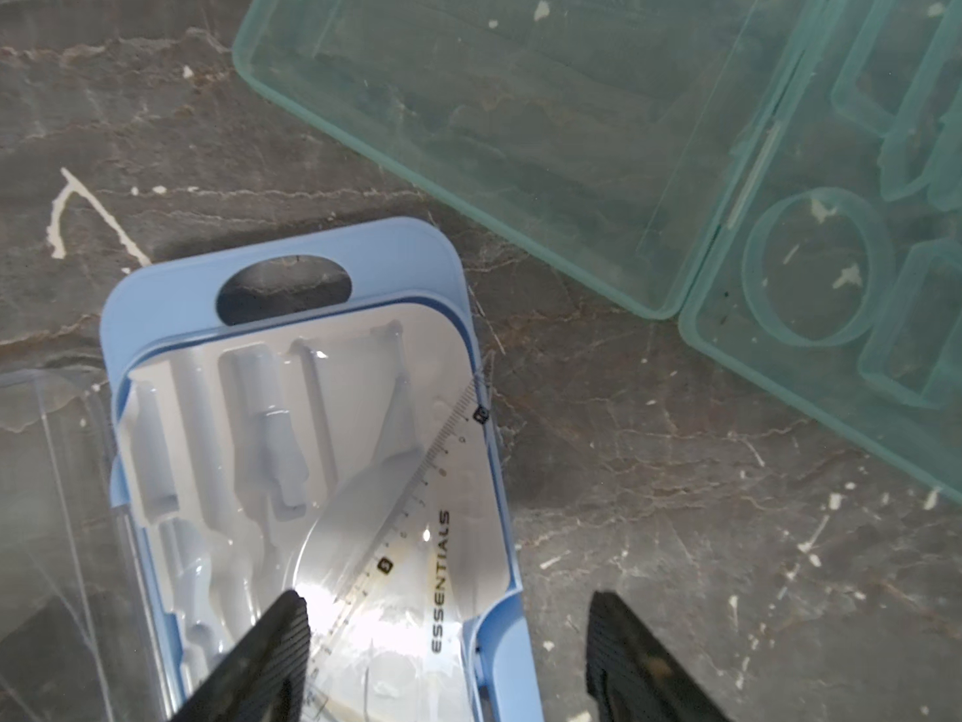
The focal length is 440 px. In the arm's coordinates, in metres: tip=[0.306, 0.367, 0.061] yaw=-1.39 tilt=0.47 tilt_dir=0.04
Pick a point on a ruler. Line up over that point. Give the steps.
Ruler: pixel (389, 627)
Going straight down, the gripper lands at: (451, 555)
Error right in the picture ≈ -0.017 m
Error up in the picture ≈ -0.019 m
Picture right, in the arm's axes = (cos(yaw), sin(yaw)) = (cos(-1.39), sin(-1.39)) = (0.180, -0.984)
Picture up, in the arm's axes = (-sin(yaw), cos(yaw)) = (0.984, 0.180)
Move = error right * picture right + error up * picture up = -0.017 * (0.180, -0.984) + (-0.019) * (0.984, 0.180) = (-0.022, 0.013) m
Target = tip + move = (0.306, 0.367) + (-0.022, 0.013) = (0.284, 0.380) m
Length of the move = sqrt((-0.022)^2 + 0.013^2) = 0.026 m
Lined up already (within 0.02 m)? 0.026 >= 0.02, so no
